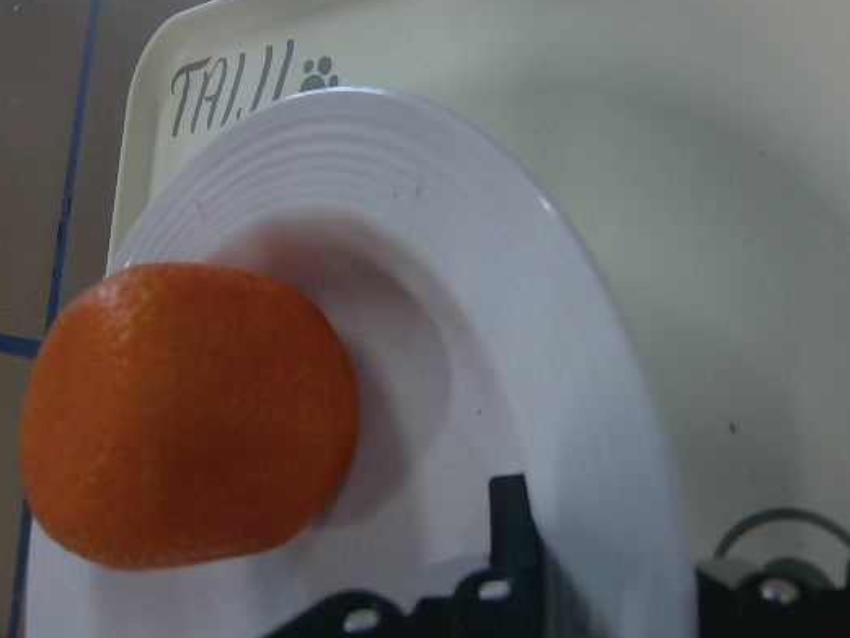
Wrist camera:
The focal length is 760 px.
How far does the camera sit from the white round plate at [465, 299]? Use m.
0.140
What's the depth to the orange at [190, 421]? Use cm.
15.9
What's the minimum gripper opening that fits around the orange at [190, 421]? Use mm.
74
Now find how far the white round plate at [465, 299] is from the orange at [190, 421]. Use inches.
2.6
